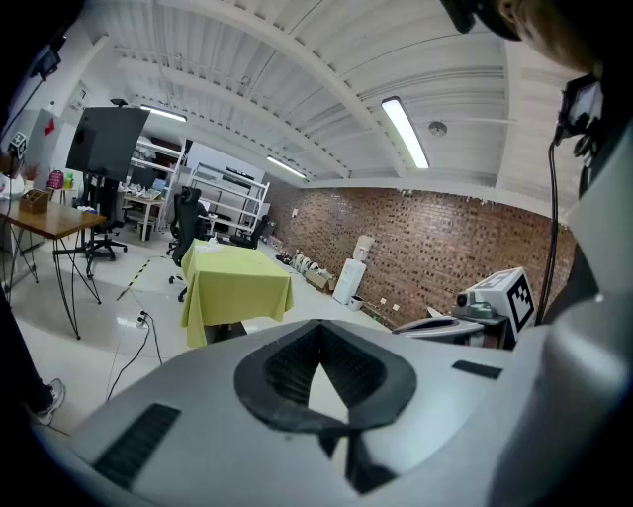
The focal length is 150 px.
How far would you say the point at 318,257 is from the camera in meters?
3.809

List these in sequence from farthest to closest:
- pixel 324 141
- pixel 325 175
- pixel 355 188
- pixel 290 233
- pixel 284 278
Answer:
1. pixel 290 233
2. pixel 325 175
3. pixel 355 188
4. pixel 324 141
5. pixel 284 278

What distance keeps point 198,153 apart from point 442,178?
7515 millimetres

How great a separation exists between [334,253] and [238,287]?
2.802 metres

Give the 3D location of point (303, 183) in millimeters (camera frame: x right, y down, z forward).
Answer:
(-491, -2328, 4965)

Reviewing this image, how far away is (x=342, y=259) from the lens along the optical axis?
3.248 meters

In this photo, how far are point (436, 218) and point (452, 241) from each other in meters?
0.445

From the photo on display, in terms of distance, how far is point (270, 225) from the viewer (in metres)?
5.757

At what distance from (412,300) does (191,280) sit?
8.792ft

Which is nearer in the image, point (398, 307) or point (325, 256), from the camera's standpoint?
point (398, 307)

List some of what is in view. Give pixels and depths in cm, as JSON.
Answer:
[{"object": "table", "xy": [237, 277], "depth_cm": 77.6}]

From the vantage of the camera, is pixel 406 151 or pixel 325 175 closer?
pixel 406 151

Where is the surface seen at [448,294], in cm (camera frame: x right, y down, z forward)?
(191.1, 64.9, 171.7)

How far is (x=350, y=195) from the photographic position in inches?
133.97

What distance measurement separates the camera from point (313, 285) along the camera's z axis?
10.240ft

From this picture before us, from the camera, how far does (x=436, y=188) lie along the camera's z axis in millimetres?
2040

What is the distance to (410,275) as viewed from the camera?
2.170m

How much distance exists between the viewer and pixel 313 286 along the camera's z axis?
311.0cm
